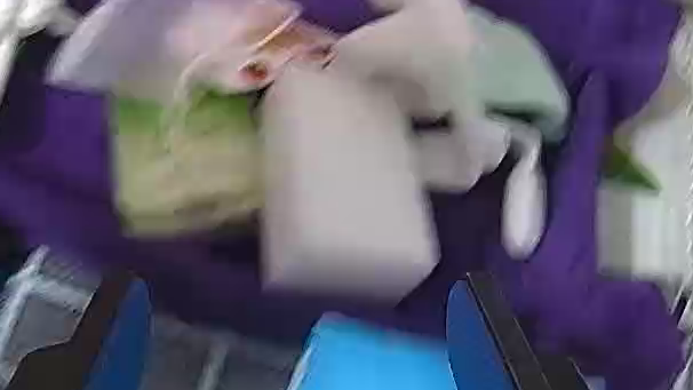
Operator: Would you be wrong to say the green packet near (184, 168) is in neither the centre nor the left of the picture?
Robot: Yes.
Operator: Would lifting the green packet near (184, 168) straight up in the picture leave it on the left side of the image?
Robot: Yes.
